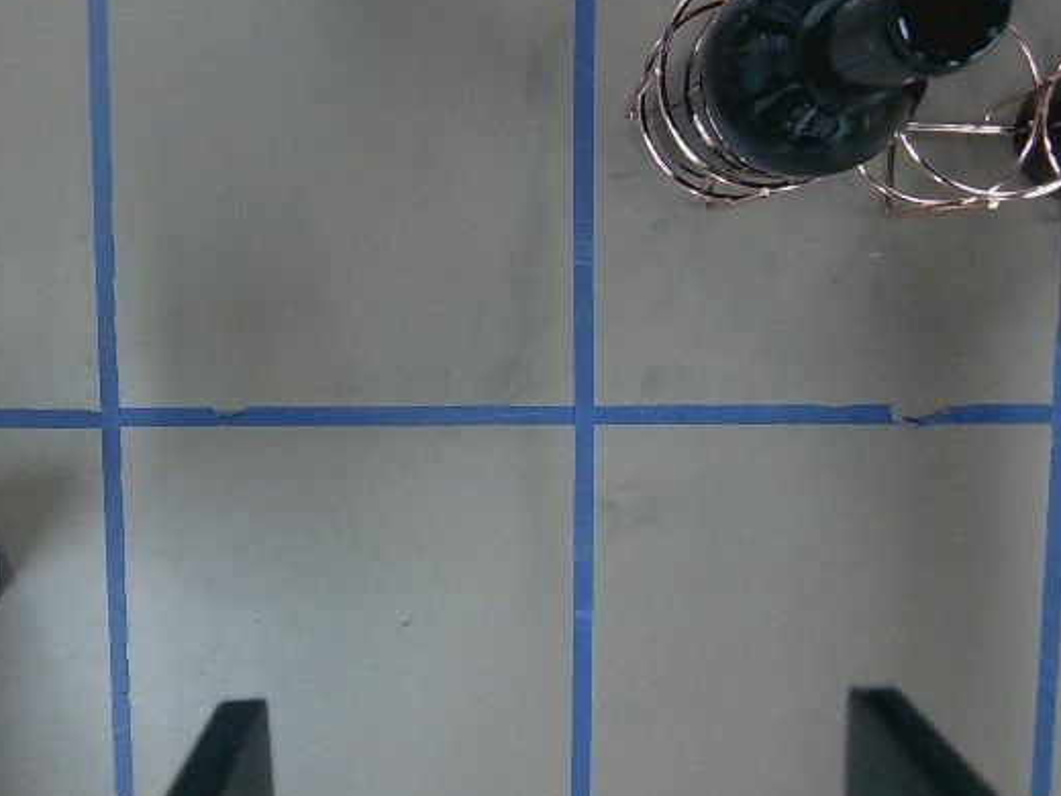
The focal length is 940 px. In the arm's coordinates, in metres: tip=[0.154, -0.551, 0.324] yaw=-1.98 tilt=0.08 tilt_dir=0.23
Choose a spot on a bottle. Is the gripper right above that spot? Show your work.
Bottle: at (825, 50)
Where the gripper would land: (538, 461)
Error right in the picture ≈ 0.080 m
Error up in the picture ≈ 0.143 m
Picture right, in the arm's axes = (cos(yaw), sin(yaw)) = (cos(-1.98), sin(-1.98)) = (-0.398, -0.917)
Picture up, in the arm's axes = (-sin(yaw), cos(yaw)) = (0.917, -0.398)
Move = error right × picture right + error up × picture up = 0.080 × (-0.398, -0.917) + 0.143 × (0.917, -0.398) = (0.099, -0.130) m
Target = tip + move = (0.154, -0.551) + (0.099, -0.130) = (0.253, -0.681) m
Length of the move = √(0.099² + (-0.130)²) = 0.163 m
Lined up (within 0.02 m)? 0.163 ≥ 0.02, so no
